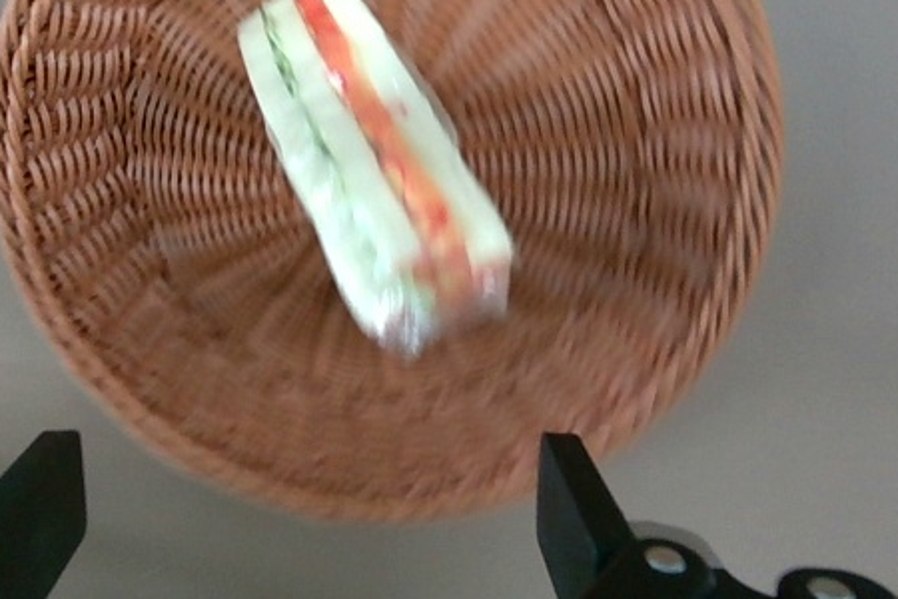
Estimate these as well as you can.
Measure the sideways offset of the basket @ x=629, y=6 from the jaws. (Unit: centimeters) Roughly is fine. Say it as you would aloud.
Eleven centimetres right
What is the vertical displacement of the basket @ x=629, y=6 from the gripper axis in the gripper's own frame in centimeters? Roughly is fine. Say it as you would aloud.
Ten centimetres up
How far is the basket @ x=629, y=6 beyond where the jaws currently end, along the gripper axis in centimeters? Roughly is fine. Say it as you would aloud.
Fifteen centimetres
